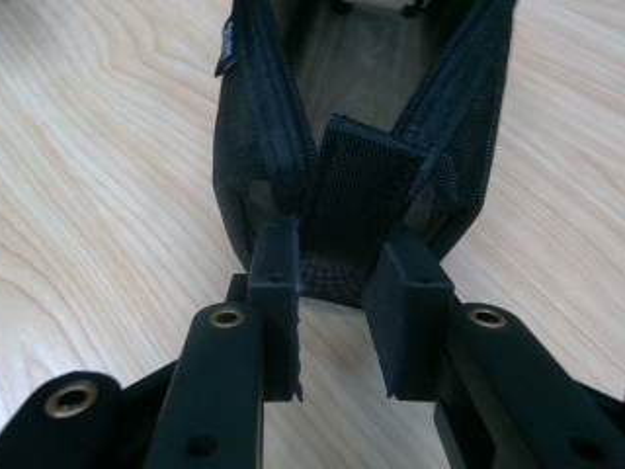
The pouch near (258, 176) is how far from the camera, in centimetres? Return JSON.
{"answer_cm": 9.2}
The spot at pixel (588, 116) is how far from the camera, in centimetres? Return JSON.
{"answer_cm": 20.9}
The spot at pixel (463, 155) is how far from the camera, in centimetres? Return JSON.
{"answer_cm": 9.1}
